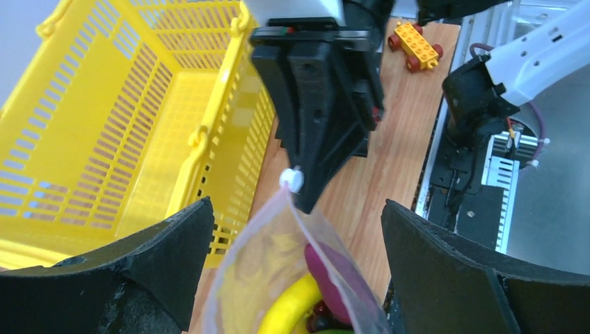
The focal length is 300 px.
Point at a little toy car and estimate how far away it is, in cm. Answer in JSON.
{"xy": [416, 45], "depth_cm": 53.6}
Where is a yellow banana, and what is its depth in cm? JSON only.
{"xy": [291, 314], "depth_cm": 30.3}
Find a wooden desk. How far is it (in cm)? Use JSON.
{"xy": [394, 154], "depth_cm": 50.2}
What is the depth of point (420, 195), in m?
0.469
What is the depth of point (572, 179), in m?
0.431
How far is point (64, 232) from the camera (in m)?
0.450
